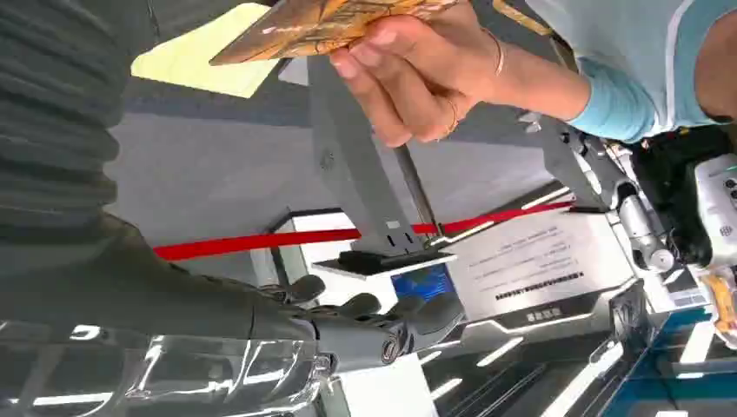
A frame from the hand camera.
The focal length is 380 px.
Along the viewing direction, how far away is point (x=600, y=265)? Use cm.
434.5
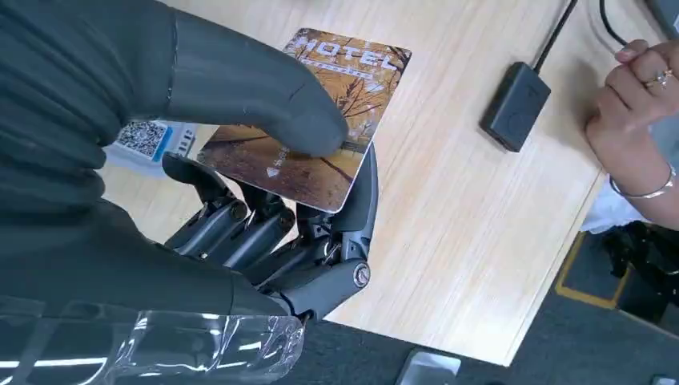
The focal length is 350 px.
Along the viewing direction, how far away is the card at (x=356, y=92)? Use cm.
13.8
